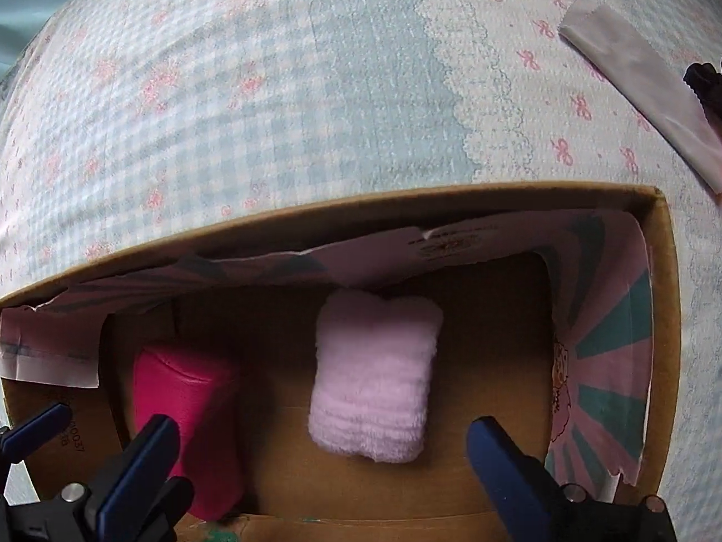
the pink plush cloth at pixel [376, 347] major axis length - 6.8 cm
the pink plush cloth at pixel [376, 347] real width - 4.7 cm
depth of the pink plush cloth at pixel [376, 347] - 13.3 cm
